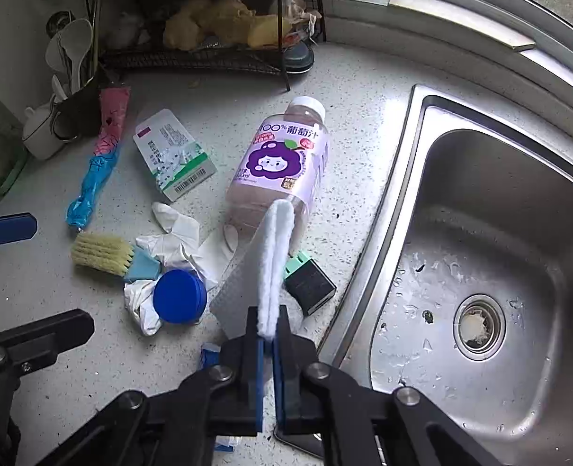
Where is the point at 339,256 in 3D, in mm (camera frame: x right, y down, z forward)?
(47, 20, 252)

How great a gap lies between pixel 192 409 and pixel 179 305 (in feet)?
0.556

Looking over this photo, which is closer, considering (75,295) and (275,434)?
(275,434)

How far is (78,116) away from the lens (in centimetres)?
32.2

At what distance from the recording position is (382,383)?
35.5cm

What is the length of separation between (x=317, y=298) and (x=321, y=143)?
0.130 m

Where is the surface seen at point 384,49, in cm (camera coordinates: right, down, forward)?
(15.1, -27.4, 34.9)

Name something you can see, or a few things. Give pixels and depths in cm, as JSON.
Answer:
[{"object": "bench", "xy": [335, 73], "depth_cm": 34.3}, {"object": "sink", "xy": [500, 248], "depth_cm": 40.4}]

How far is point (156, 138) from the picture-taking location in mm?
301

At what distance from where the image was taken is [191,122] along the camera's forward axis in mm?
343

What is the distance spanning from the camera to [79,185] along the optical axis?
1.087 feet

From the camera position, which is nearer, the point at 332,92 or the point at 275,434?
the point at 275,434

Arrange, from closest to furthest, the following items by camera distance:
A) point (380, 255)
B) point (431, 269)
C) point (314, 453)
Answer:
point (314, 453) → point (380, 255) → point (431, 269)

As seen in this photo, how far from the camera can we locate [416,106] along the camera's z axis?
30.1 cm

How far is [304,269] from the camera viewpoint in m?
0.219

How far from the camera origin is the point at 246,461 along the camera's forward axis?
0.188 m

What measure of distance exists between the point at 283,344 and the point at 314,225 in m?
0.179
